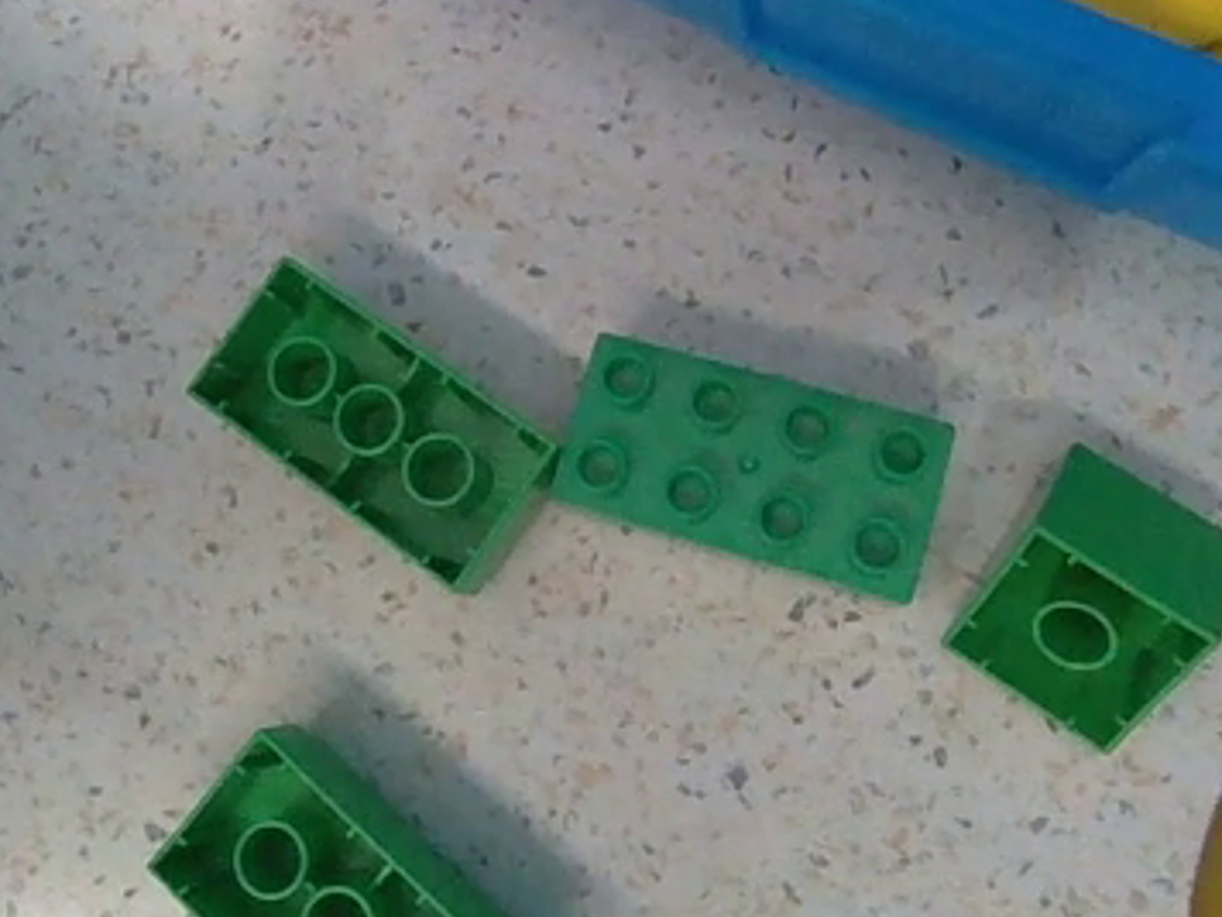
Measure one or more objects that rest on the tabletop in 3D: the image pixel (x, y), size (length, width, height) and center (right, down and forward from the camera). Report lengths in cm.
1. green toy brick: [393, 434]; [6.7, 3.2, 2.3]; [-4.2, -0.5, 25.0] cm

